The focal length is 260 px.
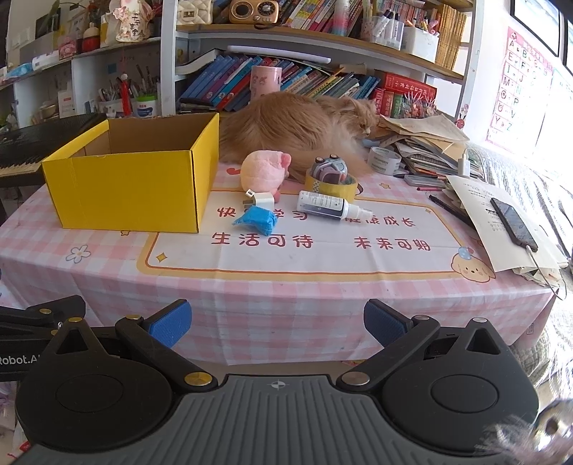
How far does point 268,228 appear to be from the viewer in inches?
13.85

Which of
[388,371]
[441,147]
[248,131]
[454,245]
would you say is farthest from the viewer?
[441,147]

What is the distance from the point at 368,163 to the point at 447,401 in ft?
2.08

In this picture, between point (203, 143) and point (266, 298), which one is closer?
point (266, 298)

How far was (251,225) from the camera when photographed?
373 mm

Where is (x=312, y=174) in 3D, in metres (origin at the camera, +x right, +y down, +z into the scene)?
(0.058, -0.102, 0.424)

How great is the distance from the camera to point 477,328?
68 millimetres

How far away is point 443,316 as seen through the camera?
313mm

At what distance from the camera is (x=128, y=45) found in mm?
570

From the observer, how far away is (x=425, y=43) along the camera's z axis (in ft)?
1.77

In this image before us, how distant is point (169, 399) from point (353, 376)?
0.143 feet

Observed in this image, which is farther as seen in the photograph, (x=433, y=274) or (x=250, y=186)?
(x=250, y=186)

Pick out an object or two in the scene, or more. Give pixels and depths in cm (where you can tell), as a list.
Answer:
- white spray bottle [326, 206]: 39.0 cm
- pink plush toy [263, 172]: 39.0 cm
- grey tape roll [383, 159]: 57.5 cm
- white charger plug [260, 200]: 38.6 cm
- phone [514, 224]
- yellow tape roll [331, 188]: 40.9 cm

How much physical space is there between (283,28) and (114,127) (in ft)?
1.67

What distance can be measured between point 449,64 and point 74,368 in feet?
3.43

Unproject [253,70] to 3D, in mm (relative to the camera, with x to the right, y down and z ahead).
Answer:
(-63, -472, 647)

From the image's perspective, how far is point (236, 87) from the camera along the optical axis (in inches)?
28.55

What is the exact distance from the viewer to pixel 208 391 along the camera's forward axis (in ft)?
0.17
